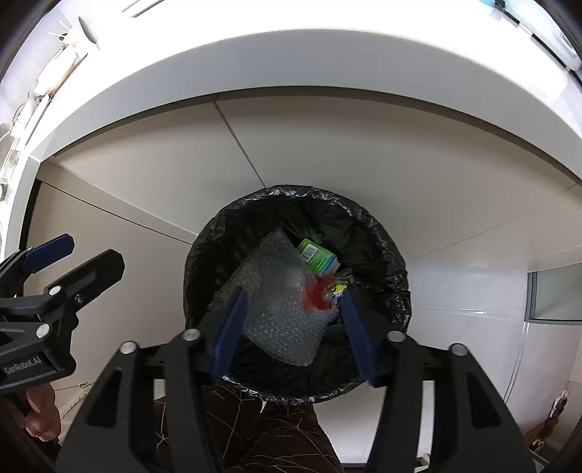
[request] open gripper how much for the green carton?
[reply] 49 millimeters.
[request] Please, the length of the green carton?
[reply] 86 millimeters.
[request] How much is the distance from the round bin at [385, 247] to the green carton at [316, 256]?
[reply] 182 millimeters.
